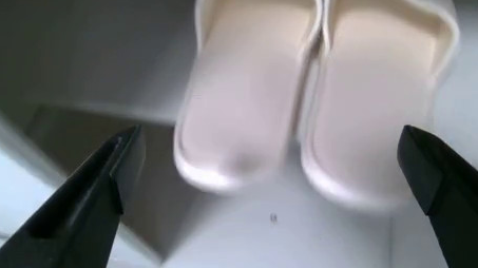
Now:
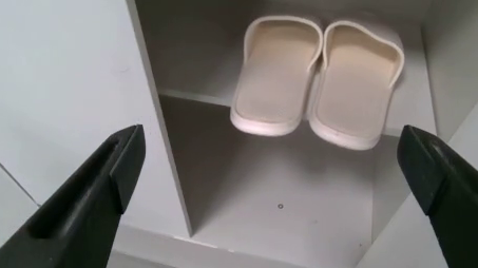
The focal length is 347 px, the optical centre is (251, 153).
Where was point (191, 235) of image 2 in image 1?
[160, 265]
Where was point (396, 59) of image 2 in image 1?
[442, 33]
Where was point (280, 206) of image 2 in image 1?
[273, 217]
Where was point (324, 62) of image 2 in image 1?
[325, 44]
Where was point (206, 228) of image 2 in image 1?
[178, 254]
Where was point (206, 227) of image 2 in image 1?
[178, 253]
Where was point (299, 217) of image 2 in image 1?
[296, 235]
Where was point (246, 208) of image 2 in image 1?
[229, 223]
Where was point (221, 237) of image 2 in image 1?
[197, 266]
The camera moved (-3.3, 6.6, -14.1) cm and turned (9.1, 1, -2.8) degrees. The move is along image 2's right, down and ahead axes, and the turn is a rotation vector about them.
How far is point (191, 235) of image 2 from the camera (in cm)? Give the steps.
Same point in image 1: (160, 265)
Lens distortion: small
Corrected for the turn = (160, 265) rotated by (-9.1, -1, 2.8) degrees = (140, 325)
Parallax in y = 325 - 235 = 90 px
Pixels from centre = 325 - 153 = 172 px
Depth = (focal length × move down - pixels from centre × move ahead) / parallax = (347 × 6.6 - 172 × (-14.1)) / 90 = (2290.2 - (-2425.2)) / 90 = 4715.4 / 90 = 52.4 cm
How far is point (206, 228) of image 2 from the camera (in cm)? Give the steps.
Same point in image 1: (178, 254)
Lens distortion: small
Corrected for the turn = (178, 254) rotated by (-9.1, -1, 2.8) degrees = (160, 314)
Parallax in y = 314 - 228 = 86 px
Pixels from centre = 314 - 153 = 161 px
Depth = (focal length × move down - pixels from centre × move ahead) / parallax = (347 × 6.6 - 161 × (-14.1)) / 86 = (2290.2 - (-2270.1)) / 86 = 4560.3 / 86 = 53.0 cm
